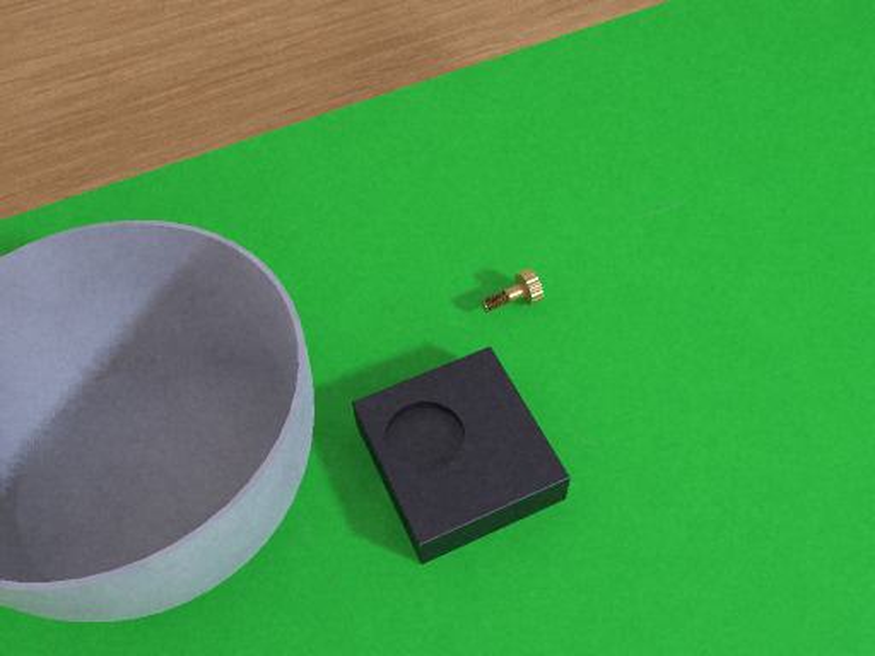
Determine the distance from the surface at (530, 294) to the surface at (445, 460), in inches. 4.4
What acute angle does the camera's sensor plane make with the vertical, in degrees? 54
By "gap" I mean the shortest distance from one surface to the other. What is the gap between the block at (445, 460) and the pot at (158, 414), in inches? 0.9
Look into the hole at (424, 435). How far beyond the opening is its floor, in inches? 0.2
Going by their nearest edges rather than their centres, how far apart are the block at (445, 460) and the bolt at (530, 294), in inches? 1.3
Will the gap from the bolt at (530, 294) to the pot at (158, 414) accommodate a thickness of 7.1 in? No
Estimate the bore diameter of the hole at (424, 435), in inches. 1.5
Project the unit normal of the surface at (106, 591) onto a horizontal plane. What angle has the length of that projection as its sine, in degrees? 89
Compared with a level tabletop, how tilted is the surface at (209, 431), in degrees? 0
